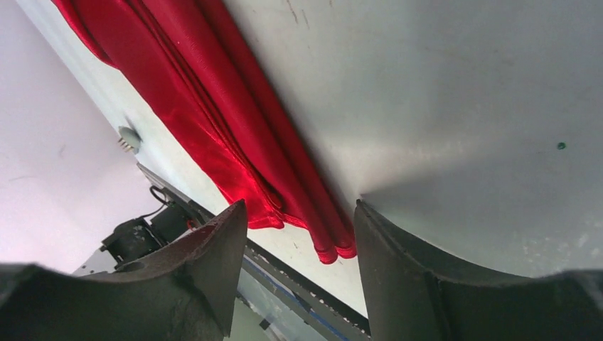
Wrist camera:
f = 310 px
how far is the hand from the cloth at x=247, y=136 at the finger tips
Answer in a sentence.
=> The cloth at x=247, y=136 is located 4.2 cm from the end effector's fingertips.
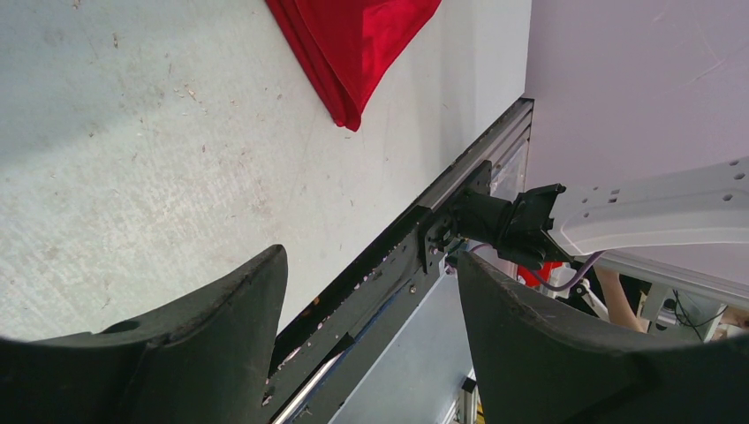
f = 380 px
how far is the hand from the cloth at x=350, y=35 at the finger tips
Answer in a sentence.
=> The cloth at x=350, y=35 is located 18.3 cm from the end effector's fingertips.
